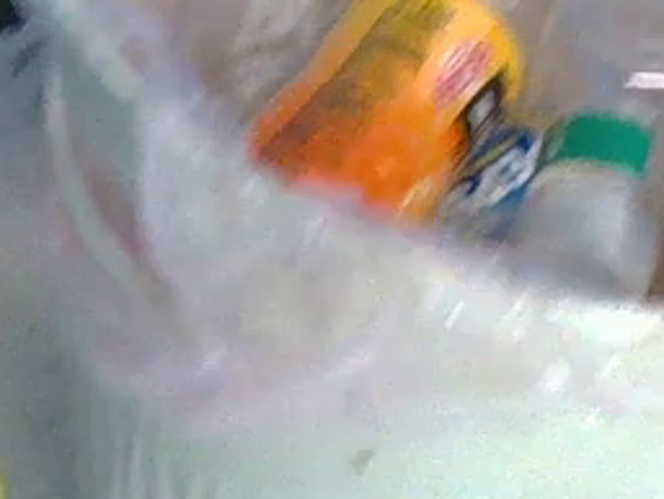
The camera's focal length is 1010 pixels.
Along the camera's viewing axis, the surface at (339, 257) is 18.1 cm out.
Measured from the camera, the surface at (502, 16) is 29.9 cm away.
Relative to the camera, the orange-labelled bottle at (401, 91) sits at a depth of 27.3 cm.
